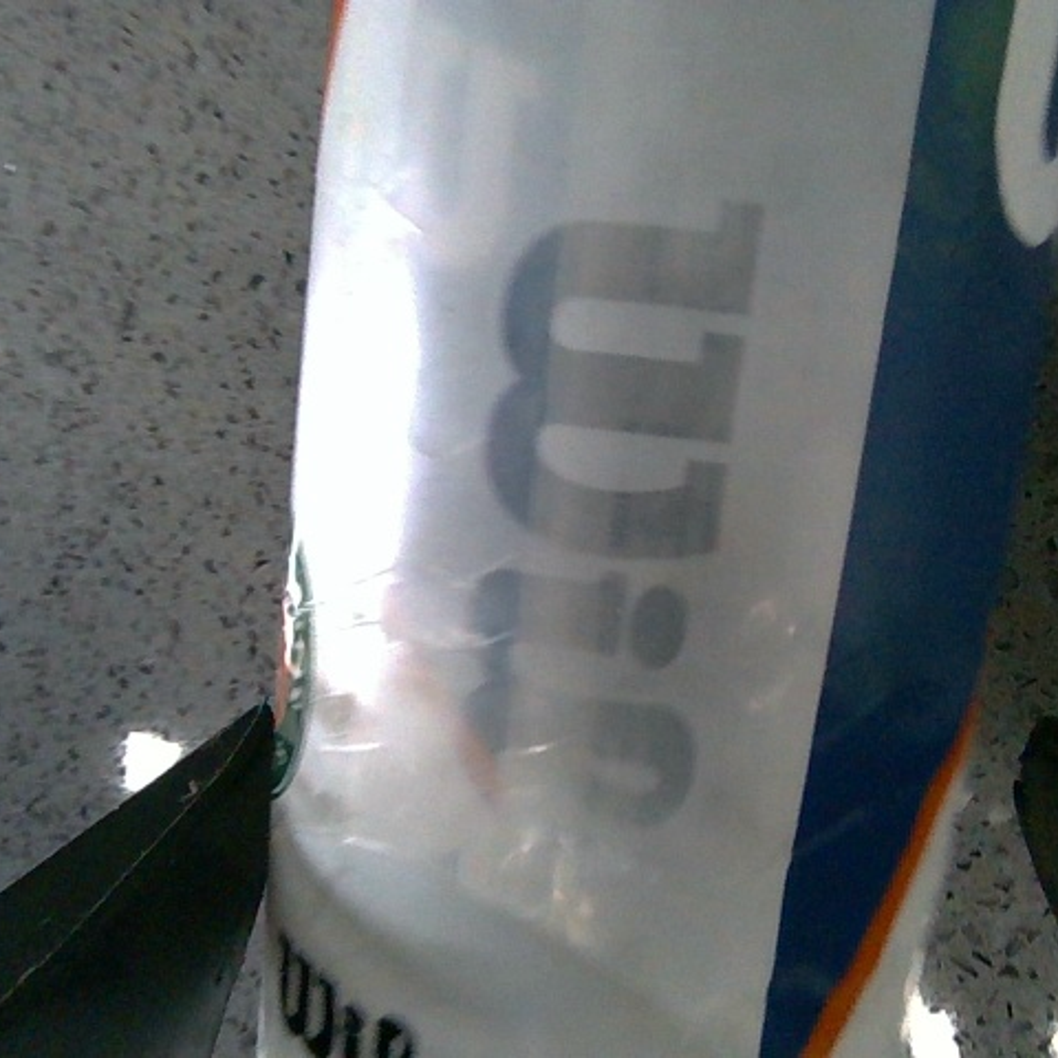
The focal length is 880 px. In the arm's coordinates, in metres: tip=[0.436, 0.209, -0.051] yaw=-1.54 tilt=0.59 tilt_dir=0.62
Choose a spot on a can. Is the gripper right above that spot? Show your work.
Can: at (679, 276)
Where the gripper would land: (634, 736)
Error right in the image ≈ 0.011 m
Error up in the image ≈ 0.043 m
Image right, in the arm's axes = (cos(yaw), sin(yaw)) = (cos(-1.54), sin(-1.54)) = (0.031, -1.000)
Image up, in the arm's axes = (-sin(yaw), cos(yaw)) = (1.000, 0.031)
Move = error right · image right + error up · image up = 0.011 · (0.031, -1.000) + 0.043 · (1.000, 0.031) = (0.043, -0.010) m
Target = tip + move = (0.436, 0.209) + (0.043, -0.010) = (0.479, 0.199) m
Distance to move = √(0.043² + (-0.010)²) = 0.044 m
Lined up (within 0.02 m)? 0.044 ≥ 0.02, so no
